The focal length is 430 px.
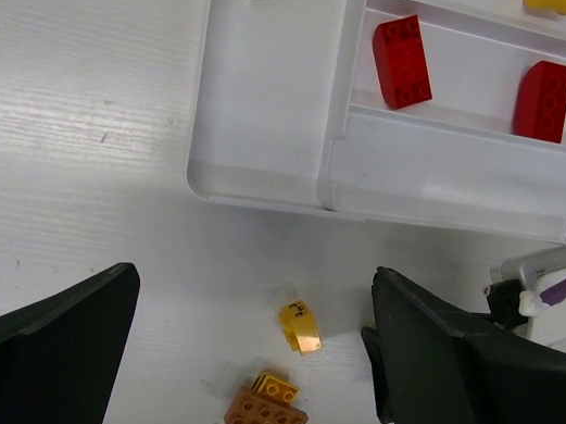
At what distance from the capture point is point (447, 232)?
0.386 metres

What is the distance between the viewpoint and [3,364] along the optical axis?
74 mm

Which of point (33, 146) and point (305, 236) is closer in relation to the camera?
point (33, 146)

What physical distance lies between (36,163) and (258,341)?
0.221m

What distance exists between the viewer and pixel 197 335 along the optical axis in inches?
13.58

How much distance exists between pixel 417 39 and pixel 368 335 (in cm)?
24.0

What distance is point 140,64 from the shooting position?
0.305 meters

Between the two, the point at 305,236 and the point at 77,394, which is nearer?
the point at 77,394

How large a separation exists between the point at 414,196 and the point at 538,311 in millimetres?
169

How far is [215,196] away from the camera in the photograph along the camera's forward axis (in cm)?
32.7

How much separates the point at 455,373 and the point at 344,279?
29.0 cm

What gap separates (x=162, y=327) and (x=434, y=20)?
0.327 metres

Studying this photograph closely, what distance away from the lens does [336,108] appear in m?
0.331

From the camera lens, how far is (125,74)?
11.96 inches

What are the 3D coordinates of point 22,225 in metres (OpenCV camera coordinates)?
(-0.190, 0.010, 0.301)

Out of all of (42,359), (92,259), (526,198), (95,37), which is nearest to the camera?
(42,359)

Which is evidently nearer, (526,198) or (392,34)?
(392,34)

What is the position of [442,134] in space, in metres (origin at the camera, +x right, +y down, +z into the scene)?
(0.135, -0.065, 0.367)

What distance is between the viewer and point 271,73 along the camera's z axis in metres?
0.327

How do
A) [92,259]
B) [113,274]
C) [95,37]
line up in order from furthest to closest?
[92,259] > [95,37] > [113,274]

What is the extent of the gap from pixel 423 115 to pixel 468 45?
0.069 metres

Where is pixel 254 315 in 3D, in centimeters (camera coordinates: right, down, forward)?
(-2.4, 8.7, 35.4)

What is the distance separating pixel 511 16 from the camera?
0.365 metres
